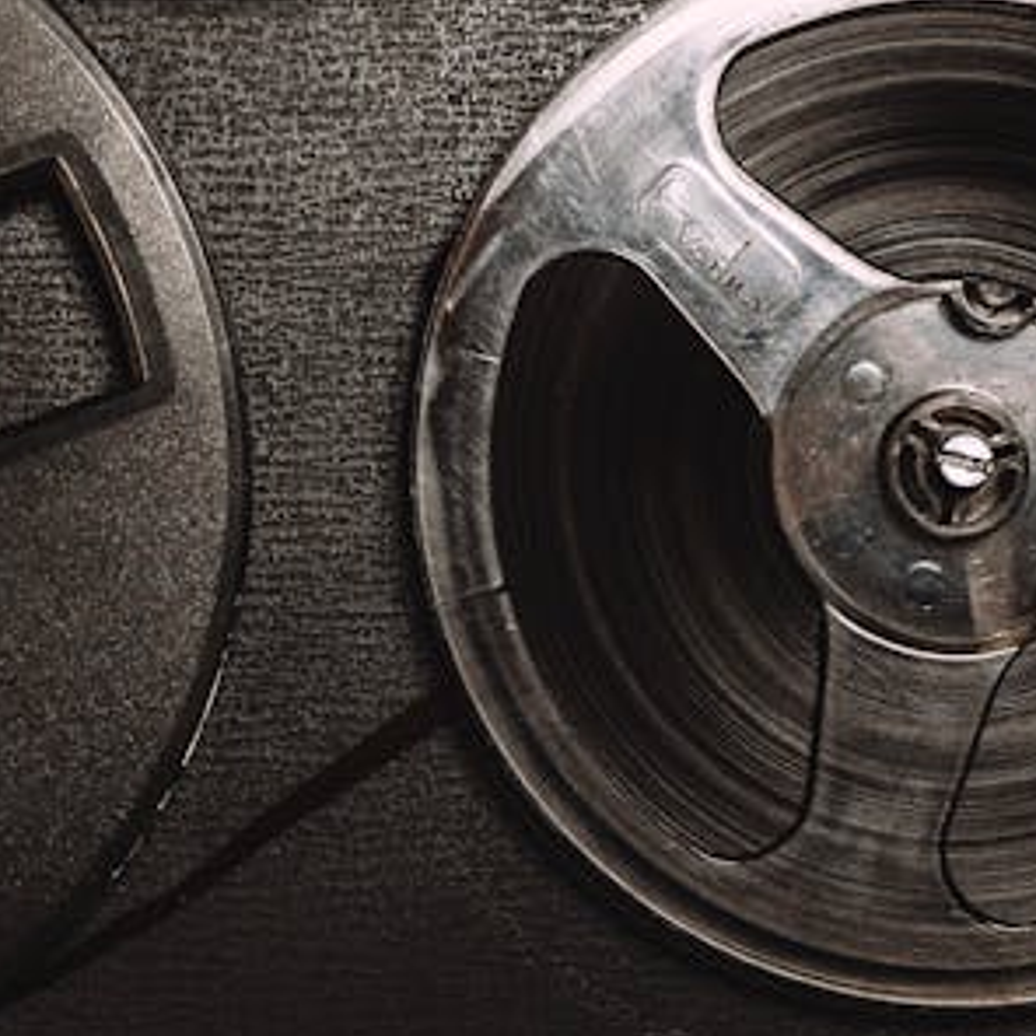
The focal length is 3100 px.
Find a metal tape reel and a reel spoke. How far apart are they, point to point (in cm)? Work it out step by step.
Metal tape reel: at (953, 467), depth ≈ 42.1 cm
Reel spoke: at (691, 229), depth ≈ 42.5 cm
Offset in the image plane ≈ 4.9 cm
Depth offset = 42.5 - 42.1 = 0.4 cm
Distance = sqrt(offset in the image plane^2 + depth offset^2) = sqrt(4.9^2 + 0.4^2) = 4.9 cm
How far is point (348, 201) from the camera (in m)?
0.435
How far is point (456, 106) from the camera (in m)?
0.434
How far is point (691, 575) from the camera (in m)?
0.435
